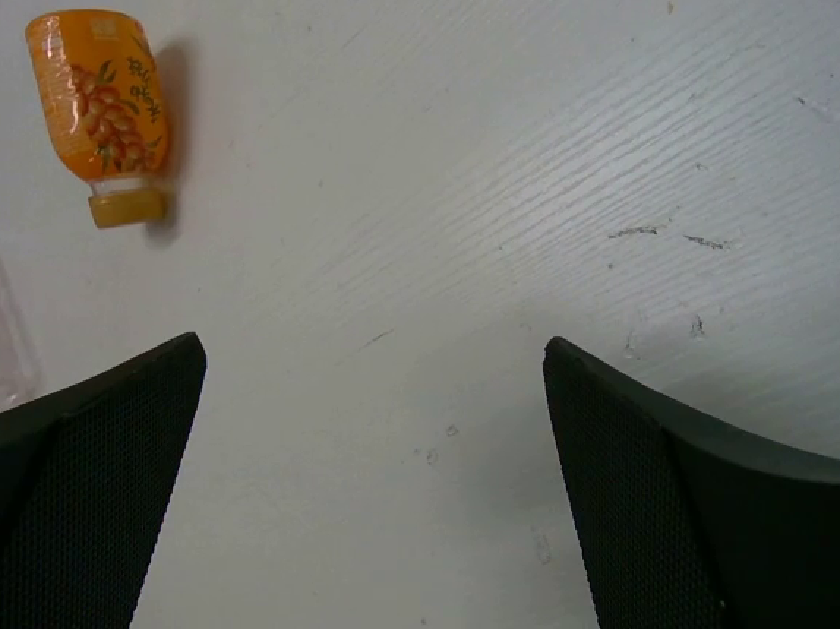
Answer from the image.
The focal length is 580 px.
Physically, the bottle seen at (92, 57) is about 11.5 cm in length.
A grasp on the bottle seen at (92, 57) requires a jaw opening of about 6.3 cm.
